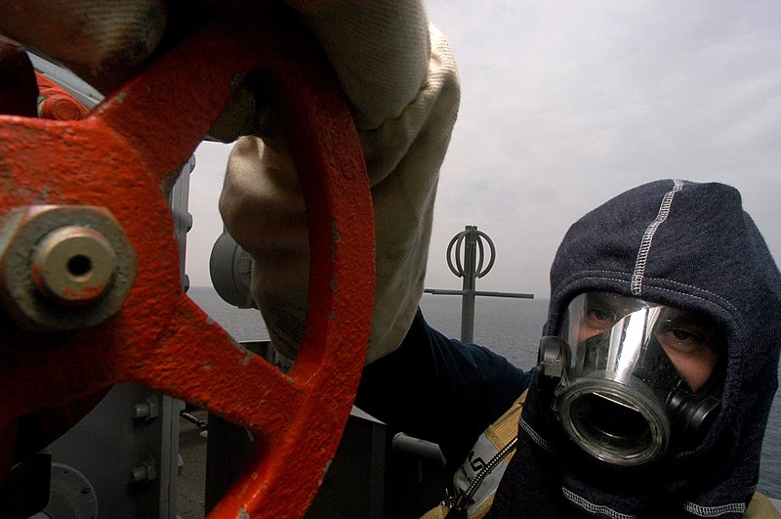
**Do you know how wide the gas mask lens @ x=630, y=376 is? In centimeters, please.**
Approximately 15.5cm

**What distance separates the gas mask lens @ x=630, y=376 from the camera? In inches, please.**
Approximately 18.1in

